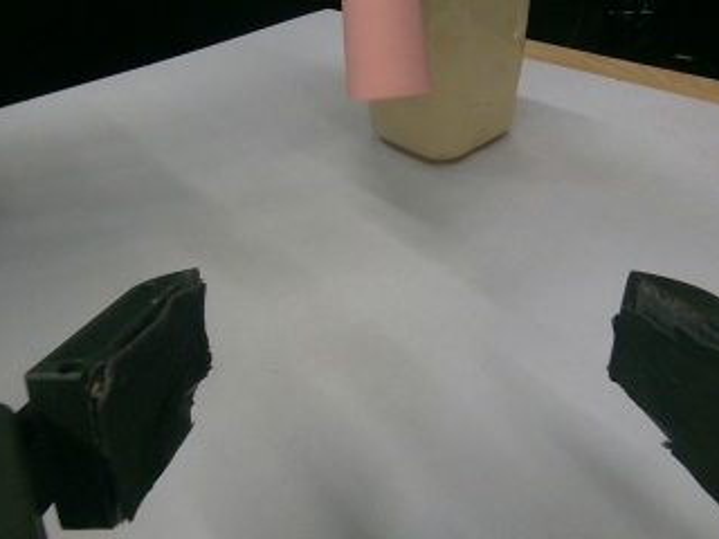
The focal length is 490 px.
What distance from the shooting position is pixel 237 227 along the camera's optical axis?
28.8 centimetres

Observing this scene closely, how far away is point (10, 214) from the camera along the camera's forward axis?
325 millimetres

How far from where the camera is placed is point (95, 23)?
561 millimetres

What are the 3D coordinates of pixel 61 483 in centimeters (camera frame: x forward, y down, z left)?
(6.5, 2.9, 4.0)

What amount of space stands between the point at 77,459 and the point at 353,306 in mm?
172

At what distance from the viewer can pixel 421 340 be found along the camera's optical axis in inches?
8.40

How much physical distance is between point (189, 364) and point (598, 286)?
201mm

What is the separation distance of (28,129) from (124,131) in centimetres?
10.2

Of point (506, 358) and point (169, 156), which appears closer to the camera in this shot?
point (506, 358)

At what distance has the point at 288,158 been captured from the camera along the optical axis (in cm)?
34.6

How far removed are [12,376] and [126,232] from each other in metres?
0.105

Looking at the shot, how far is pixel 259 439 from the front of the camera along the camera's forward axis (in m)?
0.185

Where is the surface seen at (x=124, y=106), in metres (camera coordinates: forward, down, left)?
(0.446, -0.150, 0.216)

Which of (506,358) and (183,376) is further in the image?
(506,358)

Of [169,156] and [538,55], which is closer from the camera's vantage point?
[169,156]

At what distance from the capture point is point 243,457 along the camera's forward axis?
180 mm

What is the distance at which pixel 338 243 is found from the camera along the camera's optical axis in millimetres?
269
